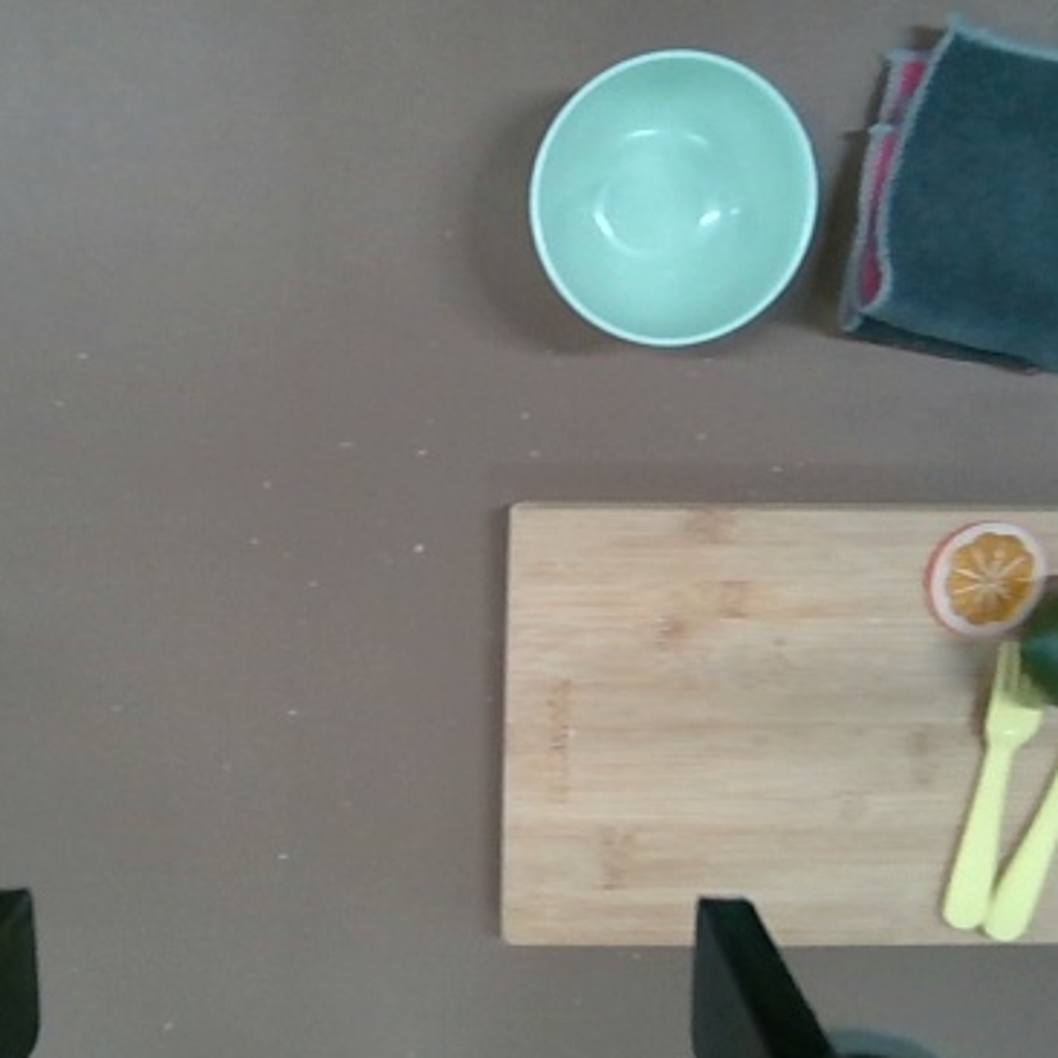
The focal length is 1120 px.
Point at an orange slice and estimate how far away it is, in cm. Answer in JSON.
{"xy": [984, 576], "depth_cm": 53.8}
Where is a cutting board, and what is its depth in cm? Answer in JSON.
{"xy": [747, 706], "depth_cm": 55.9}
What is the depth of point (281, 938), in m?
0.60
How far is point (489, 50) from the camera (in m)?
0.50
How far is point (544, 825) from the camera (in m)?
0.57
